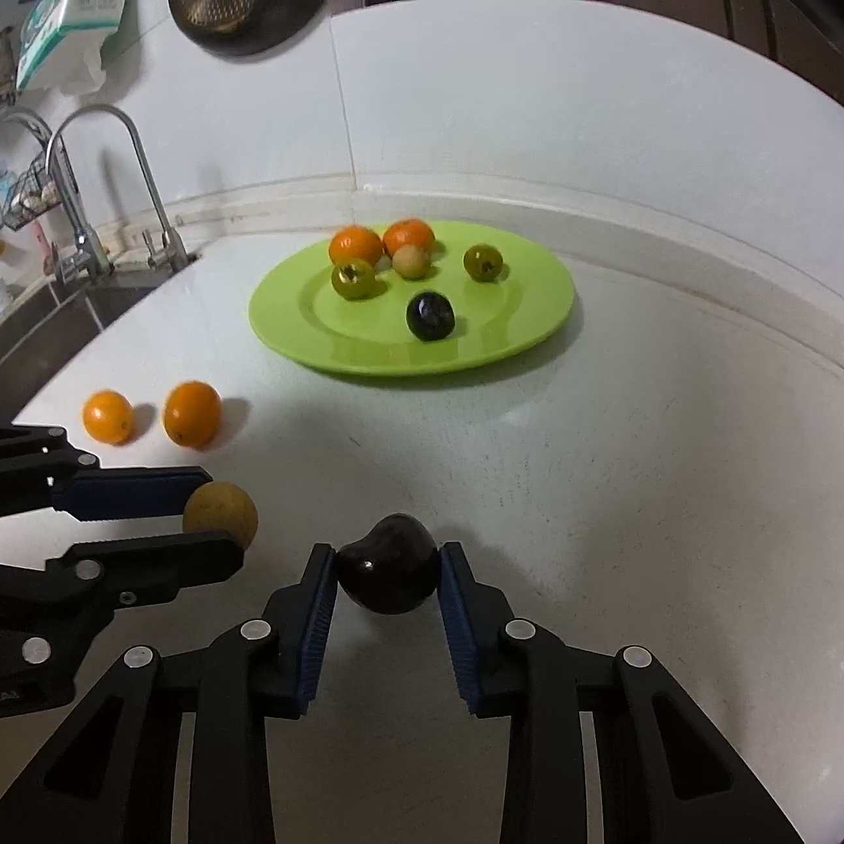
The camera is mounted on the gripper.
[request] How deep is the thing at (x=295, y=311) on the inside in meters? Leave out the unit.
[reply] 0.016
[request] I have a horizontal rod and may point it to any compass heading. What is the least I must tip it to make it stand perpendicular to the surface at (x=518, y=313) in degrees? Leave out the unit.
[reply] 72
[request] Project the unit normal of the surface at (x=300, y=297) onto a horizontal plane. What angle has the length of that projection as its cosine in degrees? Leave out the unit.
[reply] 67
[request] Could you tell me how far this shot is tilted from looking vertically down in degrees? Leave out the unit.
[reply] 43
